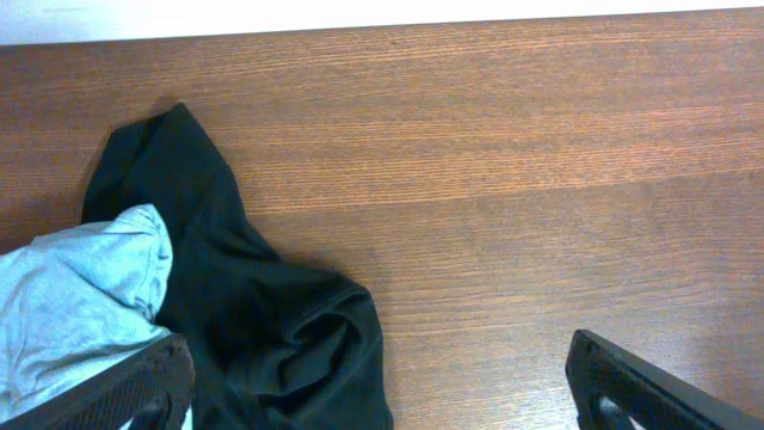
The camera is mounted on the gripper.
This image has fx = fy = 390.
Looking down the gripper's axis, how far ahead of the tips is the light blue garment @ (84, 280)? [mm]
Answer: roughly 128 millimetres
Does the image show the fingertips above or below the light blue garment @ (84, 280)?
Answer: below
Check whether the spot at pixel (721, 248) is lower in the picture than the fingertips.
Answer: no
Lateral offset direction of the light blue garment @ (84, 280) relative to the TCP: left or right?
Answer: left
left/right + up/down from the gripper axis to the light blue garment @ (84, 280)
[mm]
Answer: left: 188 millimetres, then down: 71 millimetres
